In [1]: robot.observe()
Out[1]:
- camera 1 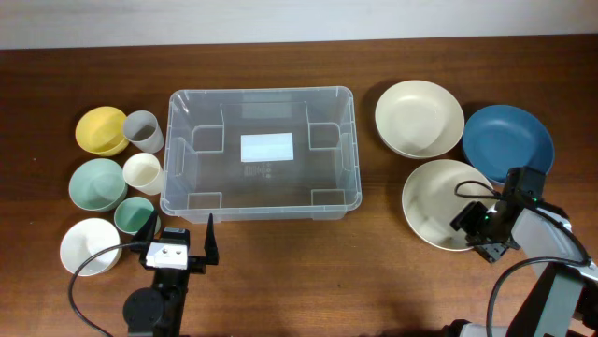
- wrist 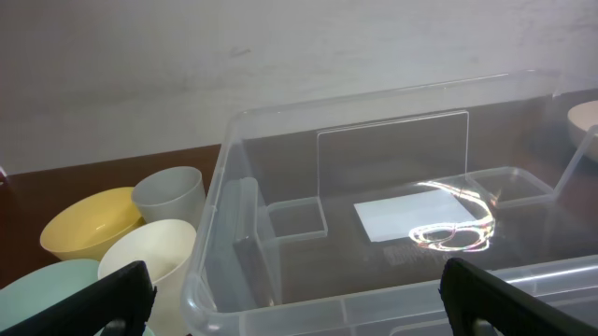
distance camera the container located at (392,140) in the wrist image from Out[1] The camera is 37.3 centimeters from the container located at (392,140) in the wrist image from Out[1].
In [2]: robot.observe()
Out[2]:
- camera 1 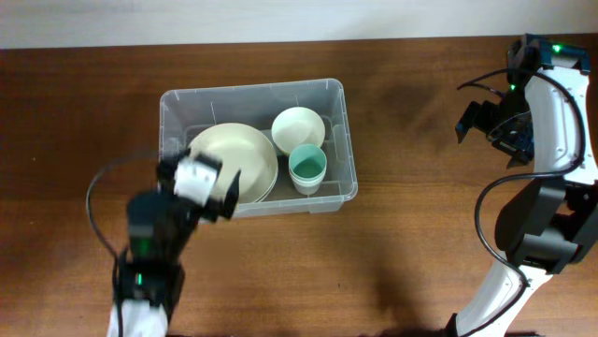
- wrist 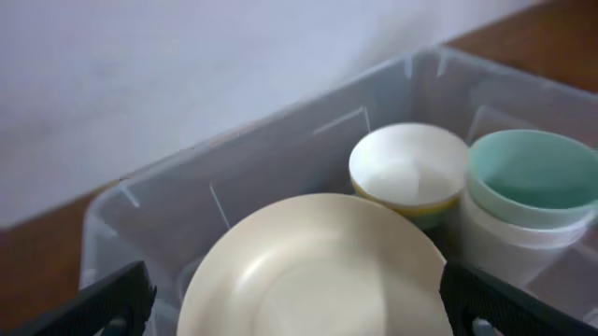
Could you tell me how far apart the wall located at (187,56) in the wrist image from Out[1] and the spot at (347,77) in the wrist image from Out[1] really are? Best guess: 29.8 centimeters.
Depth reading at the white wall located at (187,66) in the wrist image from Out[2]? Around 46.1 centimeters.
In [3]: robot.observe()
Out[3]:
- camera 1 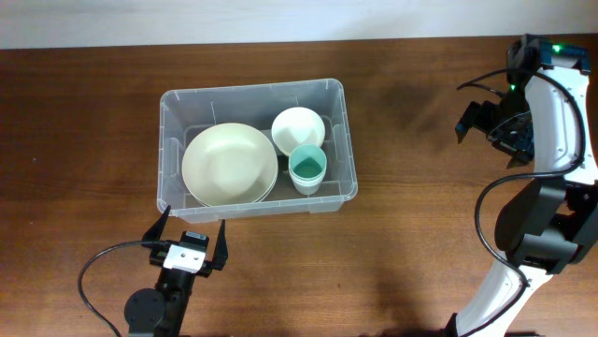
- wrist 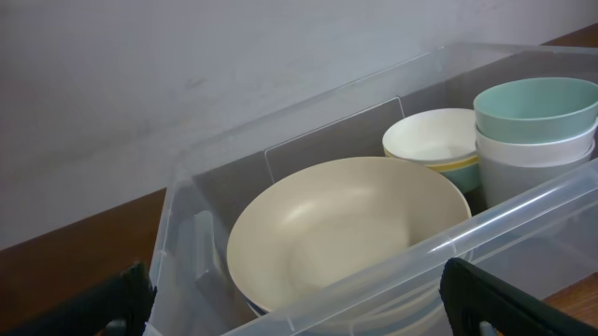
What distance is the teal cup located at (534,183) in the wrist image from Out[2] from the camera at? It's about 23.0 centimeters away.
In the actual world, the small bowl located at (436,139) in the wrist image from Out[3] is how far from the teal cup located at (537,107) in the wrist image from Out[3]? Just about 14.3 centimeters.
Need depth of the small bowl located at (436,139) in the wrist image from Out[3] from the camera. Estimated at 39.5 centimeters.
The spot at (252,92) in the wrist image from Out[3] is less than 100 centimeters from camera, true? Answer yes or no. yes
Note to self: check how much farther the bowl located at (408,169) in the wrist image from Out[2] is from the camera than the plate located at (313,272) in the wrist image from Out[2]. The bowl located at (408,169) in the wrist image from Out[2] is farther by 7.1 centimeters.
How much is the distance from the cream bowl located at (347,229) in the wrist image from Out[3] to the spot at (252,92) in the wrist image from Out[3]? They're about 36.3 centimeters apart.
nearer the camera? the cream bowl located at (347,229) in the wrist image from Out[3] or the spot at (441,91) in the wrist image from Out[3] It's the cream bowl located at (347,229) in the wrist image from Out[3].
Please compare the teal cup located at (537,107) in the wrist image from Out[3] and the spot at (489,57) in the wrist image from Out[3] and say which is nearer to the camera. The teal cup located at (537,107) in the wrist image from Out[3], I think.
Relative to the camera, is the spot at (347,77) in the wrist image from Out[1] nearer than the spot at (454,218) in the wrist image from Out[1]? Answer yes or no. no
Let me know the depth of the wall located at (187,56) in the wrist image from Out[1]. Roughly 54.3 centimeters from the viewpoint.
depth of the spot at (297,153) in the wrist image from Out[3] The spot at (297,153) in the wrist image from Out[3] sits about 38.8 centimeters away.
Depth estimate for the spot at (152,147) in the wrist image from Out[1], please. Its depth is about 62.0 centimeters.
